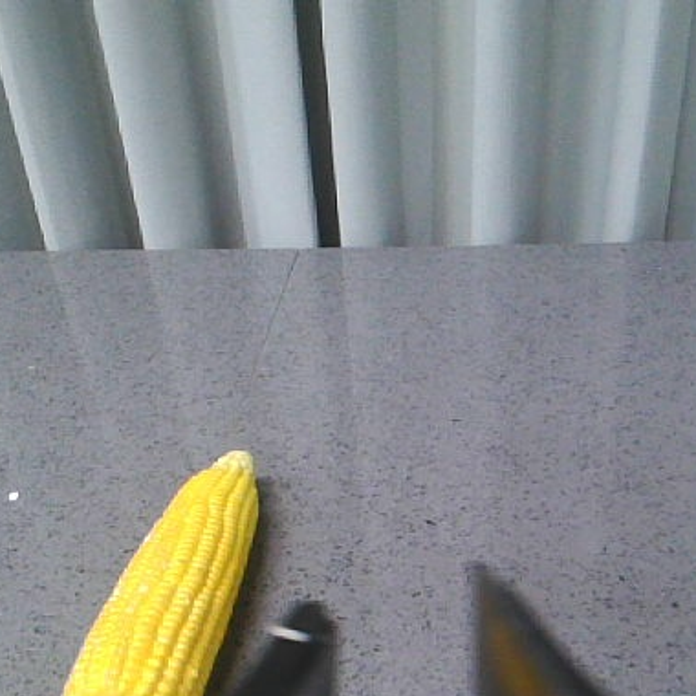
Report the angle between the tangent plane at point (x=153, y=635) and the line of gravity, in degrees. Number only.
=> 72
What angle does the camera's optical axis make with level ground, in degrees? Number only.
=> 29
